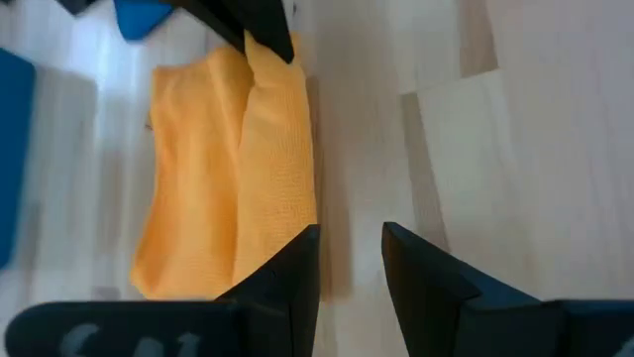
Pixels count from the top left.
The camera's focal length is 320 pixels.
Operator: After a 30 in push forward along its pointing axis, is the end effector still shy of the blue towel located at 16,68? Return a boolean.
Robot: False
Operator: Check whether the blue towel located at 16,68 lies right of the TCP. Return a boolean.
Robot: False
